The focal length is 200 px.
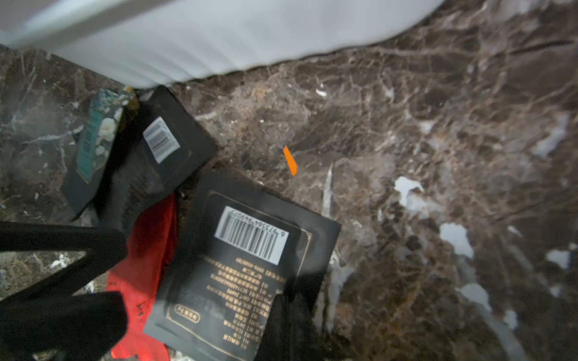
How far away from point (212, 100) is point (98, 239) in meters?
0.092

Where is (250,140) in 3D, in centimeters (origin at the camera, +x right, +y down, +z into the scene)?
(-2.0, -2.4, 11.7)

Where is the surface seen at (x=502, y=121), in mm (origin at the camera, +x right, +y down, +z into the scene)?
(81, -22, 76)

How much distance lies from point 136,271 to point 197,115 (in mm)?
97

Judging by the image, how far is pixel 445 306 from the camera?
0.253ft

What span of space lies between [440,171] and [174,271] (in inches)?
5.40

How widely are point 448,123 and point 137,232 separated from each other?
171mm

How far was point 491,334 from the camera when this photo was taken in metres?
0.072

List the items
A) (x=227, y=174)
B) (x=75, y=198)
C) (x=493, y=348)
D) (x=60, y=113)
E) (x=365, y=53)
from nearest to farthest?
(x=493, y=348), (x=365, y=53), (x=227, y=174), (x=75, y=198), (x=60, y=113)

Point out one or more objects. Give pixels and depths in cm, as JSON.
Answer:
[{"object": "orange scrap", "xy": [290, 161], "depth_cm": 10.6}]

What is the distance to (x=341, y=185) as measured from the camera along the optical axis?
0.095 metres

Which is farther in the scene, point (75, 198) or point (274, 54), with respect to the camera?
point (75, 198)

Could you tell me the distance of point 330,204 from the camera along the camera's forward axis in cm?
9.7

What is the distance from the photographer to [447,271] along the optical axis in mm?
78

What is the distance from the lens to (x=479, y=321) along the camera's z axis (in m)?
0.073

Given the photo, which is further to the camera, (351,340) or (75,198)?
(75,198)

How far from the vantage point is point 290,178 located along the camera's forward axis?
0.346ft

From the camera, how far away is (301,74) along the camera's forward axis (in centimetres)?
10.8
